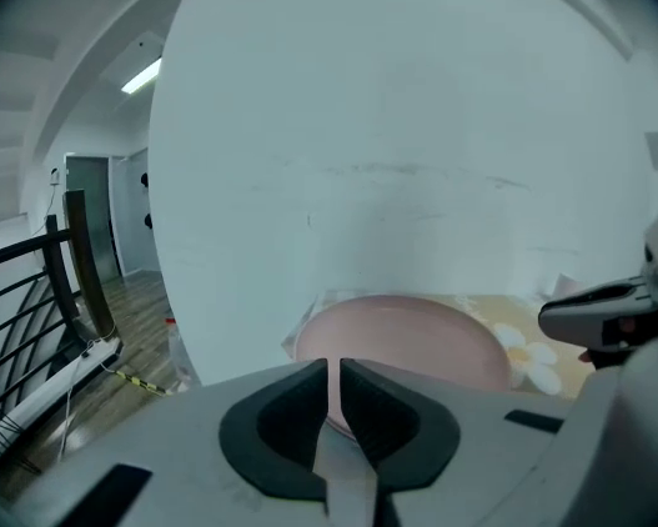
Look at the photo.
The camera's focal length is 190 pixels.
Do you think point [277, 114] or point [260, 285] is closer to the camera?
Point [277, 114]
Do you think point [254, 206] or point [275, 310] is closer to the camera?
Point [254, 206]
How far is point [277, 114] from point [254, 206]?
0.223 meters
